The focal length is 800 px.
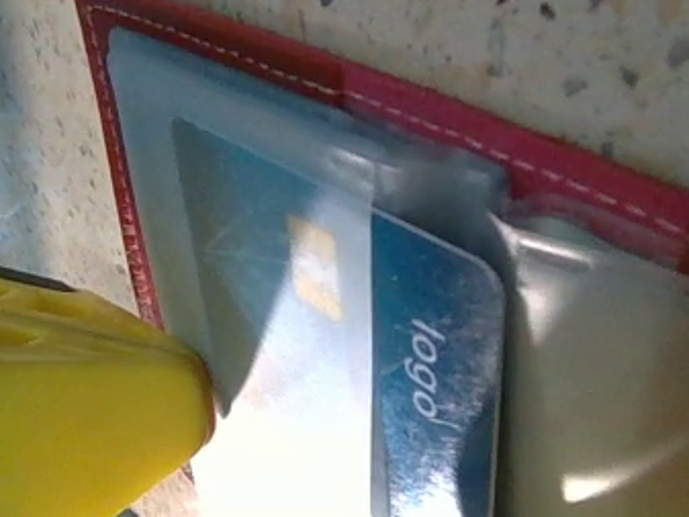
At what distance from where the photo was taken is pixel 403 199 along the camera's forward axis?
7.6cm

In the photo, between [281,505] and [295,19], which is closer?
[295,19]

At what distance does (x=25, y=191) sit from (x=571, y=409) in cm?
18.4

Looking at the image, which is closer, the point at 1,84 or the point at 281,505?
the point at 281,505

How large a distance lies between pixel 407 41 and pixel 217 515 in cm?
10.6

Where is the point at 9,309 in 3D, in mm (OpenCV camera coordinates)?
(-52, 8, 128)

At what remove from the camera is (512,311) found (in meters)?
0.073

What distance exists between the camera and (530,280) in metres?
0.070

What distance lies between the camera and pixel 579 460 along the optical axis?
0.074m

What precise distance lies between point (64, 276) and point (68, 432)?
120 mm

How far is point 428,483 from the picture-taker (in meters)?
0.089

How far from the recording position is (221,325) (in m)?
0.118

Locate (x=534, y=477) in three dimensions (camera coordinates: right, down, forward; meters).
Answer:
(0.019, 0.022, 0.080)

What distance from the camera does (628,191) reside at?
6.2 cm

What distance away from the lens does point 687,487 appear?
6.6 centimetres

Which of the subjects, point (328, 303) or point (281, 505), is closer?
point (328, 303)

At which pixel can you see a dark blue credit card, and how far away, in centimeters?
[442,383], 8.1 centimeters

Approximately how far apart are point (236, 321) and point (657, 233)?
0.067 metres
